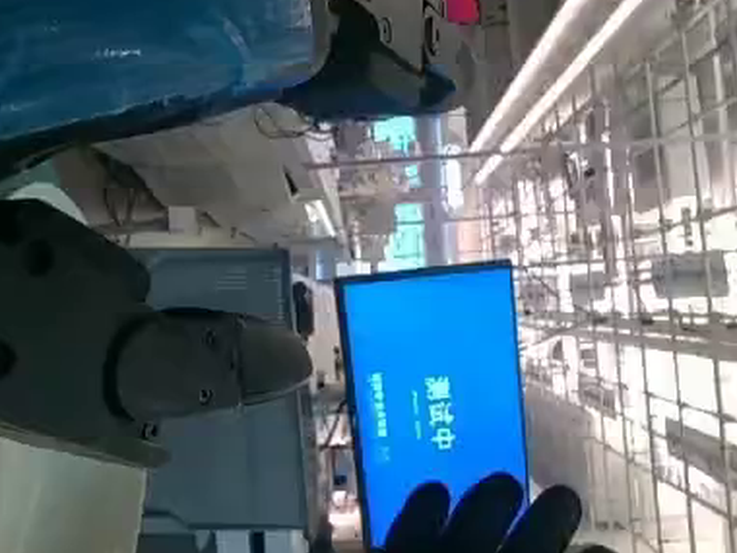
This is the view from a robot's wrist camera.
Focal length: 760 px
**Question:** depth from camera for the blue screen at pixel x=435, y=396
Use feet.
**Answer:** From the lens, the blue screen at pixel x=435, y=396 is about 5.1 ft away.

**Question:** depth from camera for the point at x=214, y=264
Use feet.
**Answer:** From the lens, the point at x=214, y=264 is about 3.9 ft away.

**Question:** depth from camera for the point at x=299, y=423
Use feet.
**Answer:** From the lens, the point at x=299, y=423 is about 3.9 ft away.

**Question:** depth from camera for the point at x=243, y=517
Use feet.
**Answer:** From the lens, the point at x=243, y=517 is about 3.9 ft away.

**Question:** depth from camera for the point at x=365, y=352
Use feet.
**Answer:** From the lens, the point at x=365, y=352 is about 5.0 ft away.

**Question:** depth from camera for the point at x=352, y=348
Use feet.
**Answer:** From the lens, the point at x=352, y=348 is about 5.0 ft away.

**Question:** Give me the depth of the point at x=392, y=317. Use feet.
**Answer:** Seen from the camera, the point at x=392, y=317 lies at a depth of 5.0 ft.

